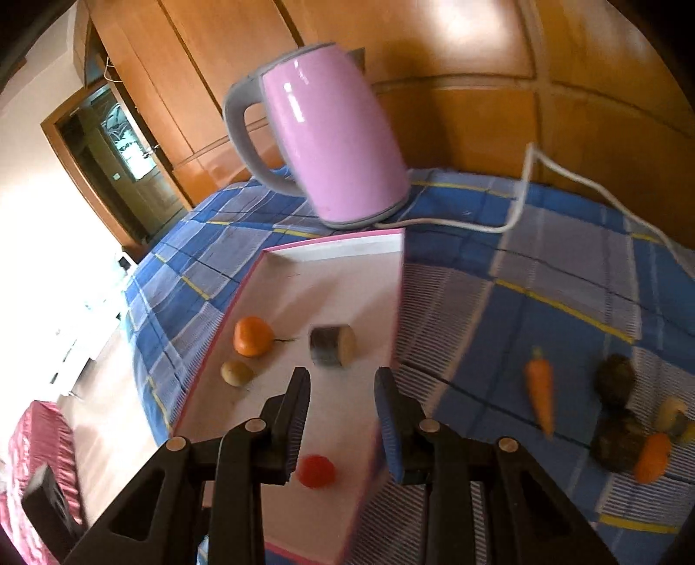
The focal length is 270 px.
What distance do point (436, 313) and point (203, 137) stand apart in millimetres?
959

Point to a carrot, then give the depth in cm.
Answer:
(540,391), 14.1 cm

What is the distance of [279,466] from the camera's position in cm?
6.2

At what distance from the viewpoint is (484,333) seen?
0.639 ft

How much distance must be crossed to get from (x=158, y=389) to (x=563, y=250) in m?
0.52

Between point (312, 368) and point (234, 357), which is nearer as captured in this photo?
point (312, 368)

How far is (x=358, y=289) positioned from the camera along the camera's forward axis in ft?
0.88

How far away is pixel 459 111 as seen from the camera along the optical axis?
29.0 cm

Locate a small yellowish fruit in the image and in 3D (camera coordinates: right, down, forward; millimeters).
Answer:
[237,373], at (-98, 65, 232)

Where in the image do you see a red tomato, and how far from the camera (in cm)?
(316, 470), 14.9 cm

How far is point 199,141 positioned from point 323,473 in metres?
1.06

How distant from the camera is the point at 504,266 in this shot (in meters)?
0.23

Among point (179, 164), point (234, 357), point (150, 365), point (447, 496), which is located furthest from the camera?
point (179, 164)

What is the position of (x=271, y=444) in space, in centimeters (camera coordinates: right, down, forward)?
(-2.1, 4.2, 7.0)

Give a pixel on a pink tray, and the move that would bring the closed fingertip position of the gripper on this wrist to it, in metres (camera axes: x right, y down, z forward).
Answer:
(330, 249), offset (-0.014, -0.100, 0.178)

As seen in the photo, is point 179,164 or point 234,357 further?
point 179,164

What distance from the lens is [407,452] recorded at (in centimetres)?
6.5

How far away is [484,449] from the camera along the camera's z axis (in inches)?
2.49

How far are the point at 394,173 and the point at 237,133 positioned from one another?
0.673ft

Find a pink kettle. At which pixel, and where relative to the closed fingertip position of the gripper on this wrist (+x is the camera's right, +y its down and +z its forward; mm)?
(335, 144), offset (-9, -215, 132)

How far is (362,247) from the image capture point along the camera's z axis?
291 mm

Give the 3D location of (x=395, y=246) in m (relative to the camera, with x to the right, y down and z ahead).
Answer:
(0.057, -0.061, 0.276)
